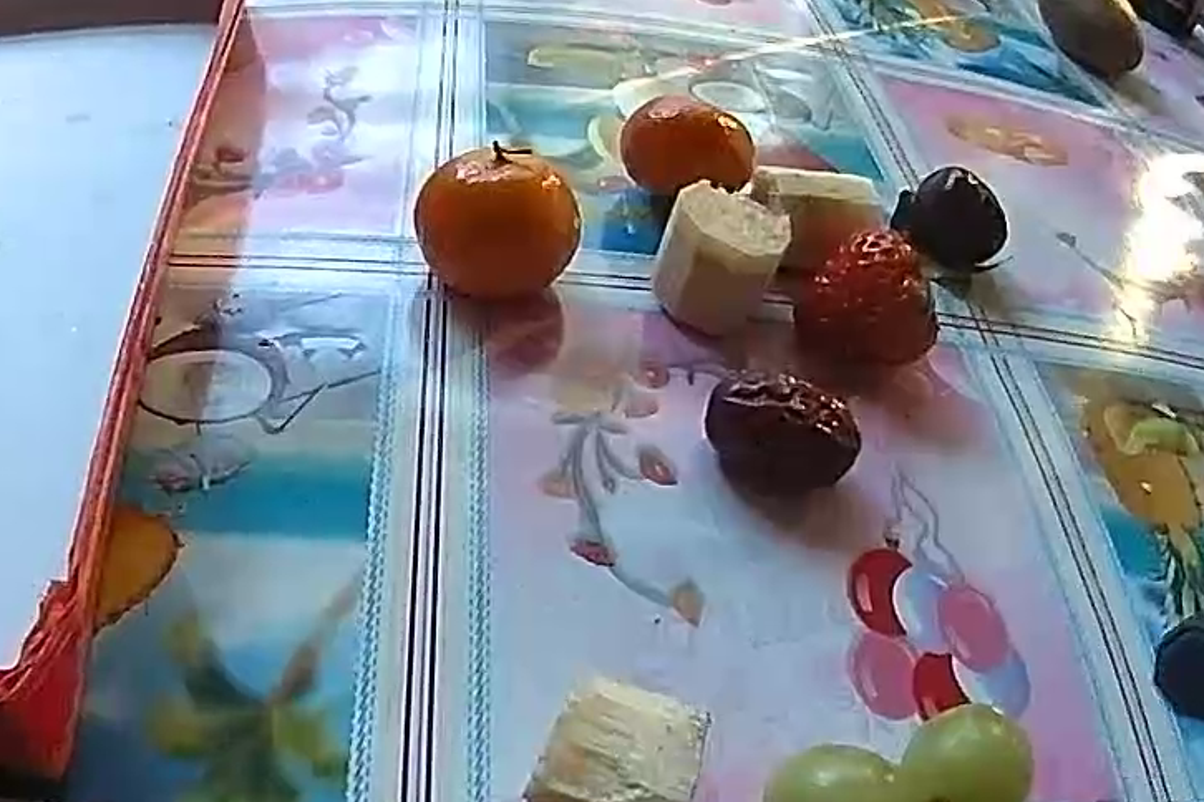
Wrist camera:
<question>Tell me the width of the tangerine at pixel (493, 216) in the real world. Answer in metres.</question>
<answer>That'd be about 0.04m.</answer>
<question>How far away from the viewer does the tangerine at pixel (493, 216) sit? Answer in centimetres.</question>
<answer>About 21cm from the camera.</answer>
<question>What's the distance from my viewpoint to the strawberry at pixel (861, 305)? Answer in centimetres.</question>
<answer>Roughly 21cm.</answer>
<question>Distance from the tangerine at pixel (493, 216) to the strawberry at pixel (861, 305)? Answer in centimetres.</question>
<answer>About 8cm apart.</answer>
